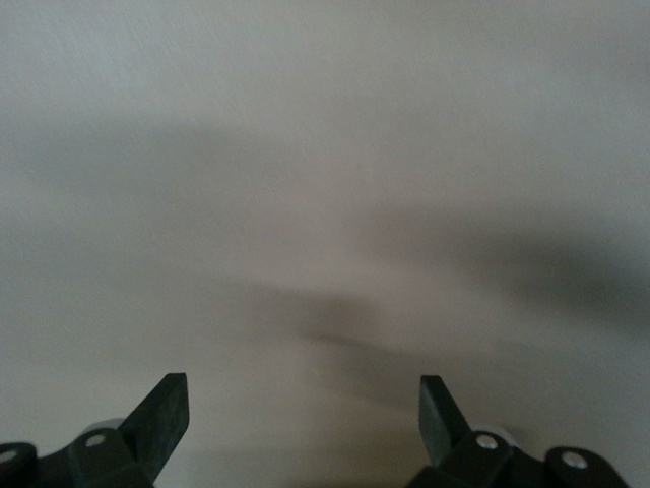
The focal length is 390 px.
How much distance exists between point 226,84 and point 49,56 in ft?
0.295

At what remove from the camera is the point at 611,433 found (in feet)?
0.757

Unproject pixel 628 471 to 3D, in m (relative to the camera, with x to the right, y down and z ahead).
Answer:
(0.181, 0.135, 0.237)

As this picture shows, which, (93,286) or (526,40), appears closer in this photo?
(526,40)

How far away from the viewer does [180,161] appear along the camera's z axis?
0.203 m

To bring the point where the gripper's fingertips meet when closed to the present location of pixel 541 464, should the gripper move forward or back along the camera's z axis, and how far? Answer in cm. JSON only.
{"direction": "back", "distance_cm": 6.2}

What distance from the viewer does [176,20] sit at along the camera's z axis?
186 millimetres

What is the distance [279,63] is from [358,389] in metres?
0.183

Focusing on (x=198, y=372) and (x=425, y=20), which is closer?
(x=425, y=20)

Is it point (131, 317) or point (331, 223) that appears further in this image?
point (131, 317)

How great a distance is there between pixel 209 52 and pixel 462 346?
0.203 meters

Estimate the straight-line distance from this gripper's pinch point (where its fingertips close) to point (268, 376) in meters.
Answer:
0.075

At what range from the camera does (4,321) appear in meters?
0.235

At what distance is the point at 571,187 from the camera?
195 mm

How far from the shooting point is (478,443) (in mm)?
104

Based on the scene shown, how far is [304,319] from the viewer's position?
222 mm

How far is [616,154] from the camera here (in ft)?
0.621

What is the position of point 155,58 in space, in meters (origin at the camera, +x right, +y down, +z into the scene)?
(-0.084, -0.093, 0.191)

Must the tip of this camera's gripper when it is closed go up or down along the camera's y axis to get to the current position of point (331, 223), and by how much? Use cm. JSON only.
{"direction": "up", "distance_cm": 7.5}

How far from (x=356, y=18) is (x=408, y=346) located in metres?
0.170

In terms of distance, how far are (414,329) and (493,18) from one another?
0.158 meters

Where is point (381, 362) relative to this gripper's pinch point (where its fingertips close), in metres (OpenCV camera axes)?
(0.041, 0.003, 0.062)

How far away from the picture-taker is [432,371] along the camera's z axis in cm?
22.6

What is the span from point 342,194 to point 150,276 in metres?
0.117

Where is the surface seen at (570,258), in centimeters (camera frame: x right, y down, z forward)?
(12.6, 0.5, 20.4)
